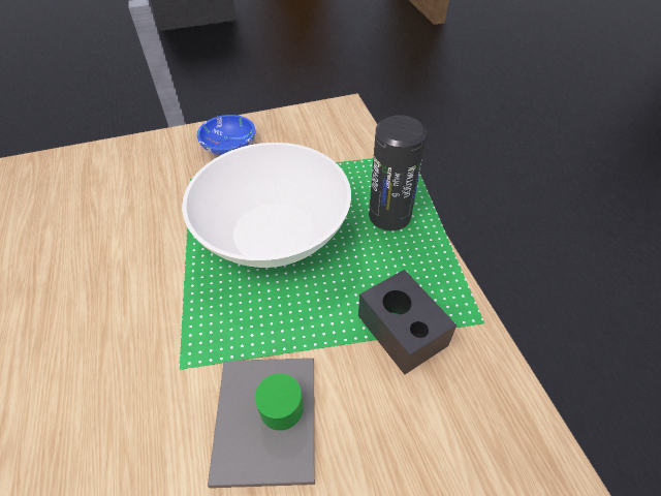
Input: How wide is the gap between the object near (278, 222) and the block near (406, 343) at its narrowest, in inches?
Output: roughly 2.6 in
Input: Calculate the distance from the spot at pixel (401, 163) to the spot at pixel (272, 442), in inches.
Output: roughly 11.6 in
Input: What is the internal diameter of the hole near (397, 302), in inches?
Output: roughly 1.1 in
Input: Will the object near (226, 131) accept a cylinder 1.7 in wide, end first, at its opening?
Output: yes
